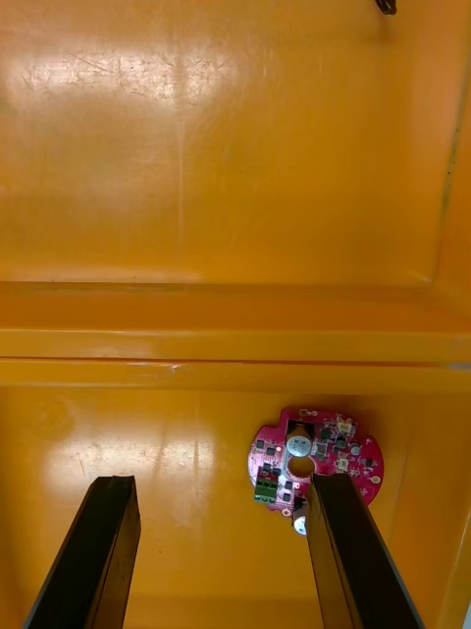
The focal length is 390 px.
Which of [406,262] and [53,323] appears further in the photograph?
[406,262]

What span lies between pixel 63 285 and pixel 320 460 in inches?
7.98

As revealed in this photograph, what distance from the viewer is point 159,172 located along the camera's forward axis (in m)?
0.217

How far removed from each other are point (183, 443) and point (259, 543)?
0.107 meters

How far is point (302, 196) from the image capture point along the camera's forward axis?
220 mm

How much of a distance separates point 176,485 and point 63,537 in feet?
0.342

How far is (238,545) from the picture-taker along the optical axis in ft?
0.973

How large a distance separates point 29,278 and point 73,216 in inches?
1.91

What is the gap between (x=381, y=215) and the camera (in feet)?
0.730

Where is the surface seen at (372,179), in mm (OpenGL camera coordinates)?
(83, 71, -217)

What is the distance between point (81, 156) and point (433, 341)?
20.7 cm

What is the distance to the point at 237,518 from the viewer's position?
288mm

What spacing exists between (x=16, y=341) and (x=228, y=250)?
12.2 cm

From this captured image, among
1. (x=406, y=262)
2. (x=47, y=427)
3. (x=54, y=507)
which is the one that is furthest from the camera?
(x=54, y=507)

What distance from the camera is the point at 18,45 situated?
0.654 ft

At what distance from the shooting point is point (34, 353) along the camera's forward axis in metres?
0.183

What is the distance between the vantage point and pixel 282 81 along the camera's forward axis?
20.2cm

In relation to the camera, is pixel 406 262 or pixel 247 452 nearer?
pixel 406 262

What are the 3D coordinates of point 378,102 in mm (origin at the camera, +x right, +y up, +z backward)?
(82, 108, -204)

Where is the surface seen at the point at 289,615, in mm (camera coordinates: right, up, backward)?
(53, -258, -317)

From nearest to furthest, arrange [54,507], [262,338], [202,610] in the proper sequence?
1. [262,338]
2. [54,507]
3. [202,610]

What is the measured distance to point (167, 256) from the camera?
232 mm

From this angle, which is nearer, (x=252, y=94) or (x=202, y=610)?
(x=252, y=94)
